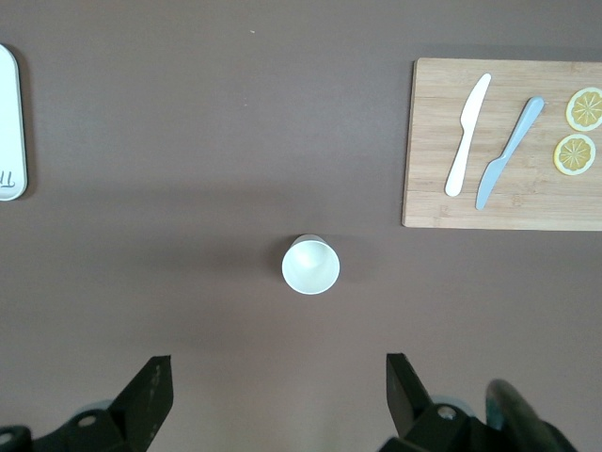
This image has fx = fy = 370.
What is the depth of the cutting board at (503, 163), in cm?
53.3
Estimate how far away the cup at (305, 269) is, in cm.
55.5
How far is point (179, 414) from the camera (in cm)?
62.5
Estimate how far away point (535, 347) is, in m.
0.61
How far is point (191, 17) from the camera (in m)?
0.50
